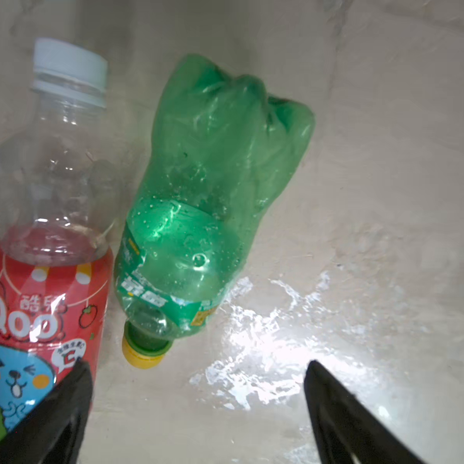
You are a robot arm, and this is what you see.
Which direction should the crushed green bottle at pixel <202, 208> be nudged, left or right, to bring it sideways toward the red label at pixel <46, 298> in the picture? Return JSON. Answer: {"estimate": "left"}
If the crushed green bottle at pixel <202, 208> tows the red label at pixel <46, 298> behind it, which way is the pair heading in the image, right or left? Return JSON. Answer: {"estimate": "right"}
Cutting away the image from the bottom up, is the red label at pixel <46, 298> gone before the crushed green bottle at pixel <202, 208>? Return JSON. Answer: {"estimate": "yes"}
